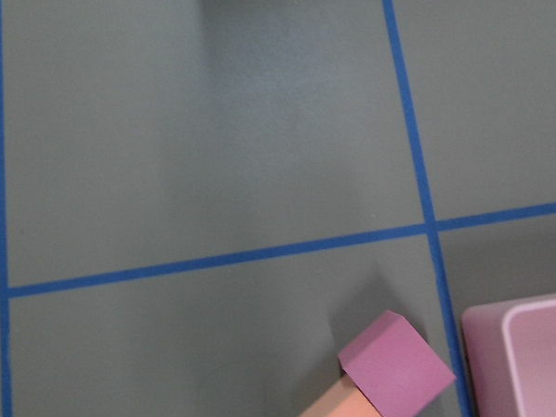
Q1. If you stretched a string from the surface at (278, 47) straight to the surface at (367, 160), how long would it be, in cm? Round it.
A1. 14

Q2. If you stretched a string from the surface at (453, 312) straight to the surface at (335, 271), how long would it be, in cm? Round it.
A2. 11

Q3. If you stretched a string from the surface at (386, 344) straight to the surface at (79, 5), how long would it be, in cm? Round it.
A3. 44

Q4. The surface at (453, 312) closer than 60 cm to the lens?
A4. yes

Q5. Determine the additional camera distance of the surface at (79, 5) over the surface at (386, 344). (in cm) Round it.
A5. 13

Q6. Quick one: depth of the surface at (396, 128), in cm? Round it.
A6. 41

Q7. distance camera the surface at (367, 160)
(in cm) Round it.
A7. 41

Q8. camera to the surface at (278, 47) distance pls
(in cm) Round it.
A8. 43

